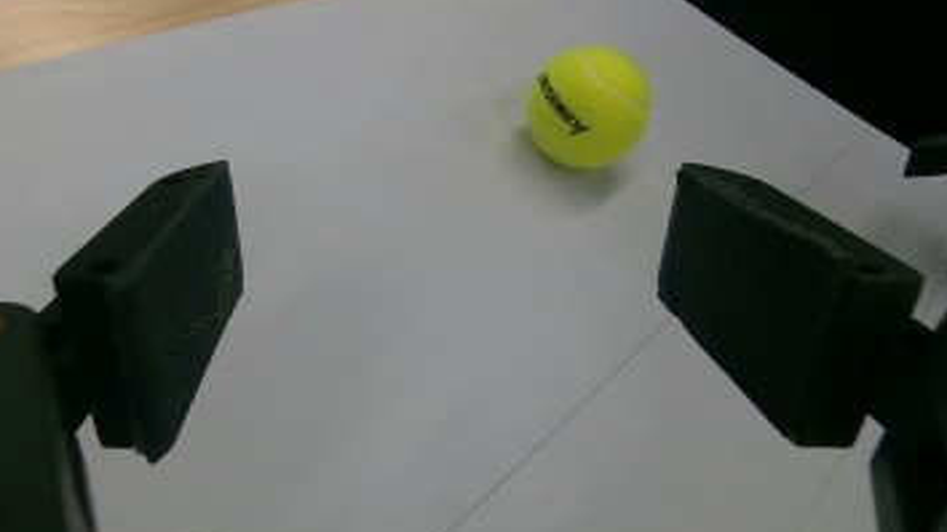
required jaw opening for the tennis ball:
64 millimetres
